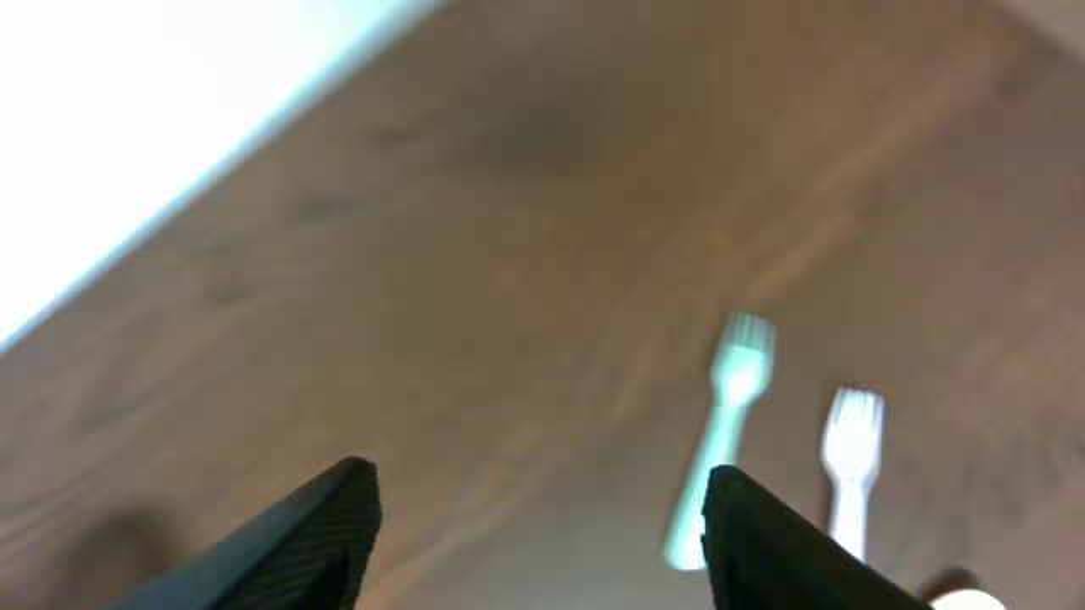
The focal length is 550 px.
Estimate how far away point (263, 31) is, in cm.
37.2
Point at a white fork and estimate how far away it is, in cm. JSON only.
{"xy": [850, 443], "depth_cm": 32.9}
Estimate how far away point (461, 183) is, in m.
0.406
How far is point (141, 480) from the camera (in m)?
0.399
